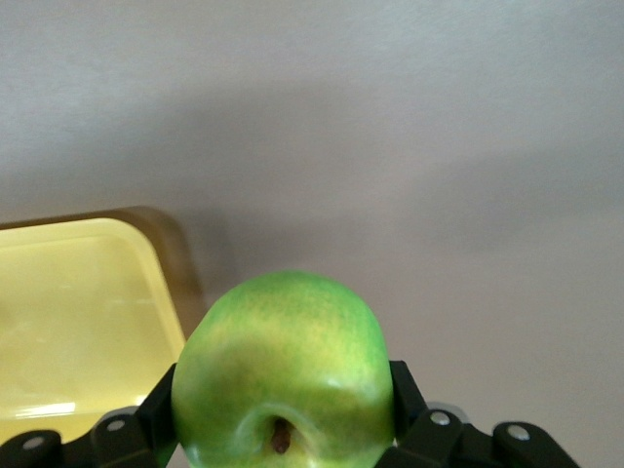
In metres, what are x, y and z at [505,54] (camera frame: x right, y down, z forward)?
(0.138, -0.131, 0.270)

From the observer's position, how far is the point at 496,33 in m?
0.265

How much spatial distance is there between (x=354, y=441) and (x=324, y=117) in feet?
0.771

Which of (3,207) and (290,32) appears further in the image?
(3,207)

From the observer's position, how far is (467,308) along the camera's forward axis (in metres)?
0.360

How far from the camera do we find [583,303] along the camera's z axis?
35.5 cm

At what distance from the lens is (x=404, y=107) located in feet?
0.941

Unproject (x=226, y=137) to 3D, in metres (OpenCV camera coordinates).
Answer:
(-0.070, -0.078, 0.299)

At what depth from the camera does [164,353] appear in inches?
15.20

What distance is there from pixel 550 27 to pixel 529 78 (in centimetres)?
3.3

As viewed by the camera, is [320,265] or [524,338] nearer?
[320,265]

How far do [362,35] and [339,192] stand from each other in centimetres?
11.8

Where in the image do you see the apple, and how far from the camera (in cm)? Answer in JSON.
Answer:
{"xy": [282, 381], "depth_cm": 10.8}

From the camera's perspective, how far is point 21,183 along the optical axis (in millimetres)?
319

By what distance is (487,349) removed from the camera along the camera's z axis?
14.95 inches

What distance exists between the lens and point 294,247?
33.8 cm

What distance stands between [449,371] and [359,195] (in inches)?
8.62

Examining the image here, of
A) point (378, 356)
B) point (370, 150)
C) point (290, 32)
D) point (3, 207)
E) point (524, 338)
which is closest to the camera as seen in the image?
point (378, 356)
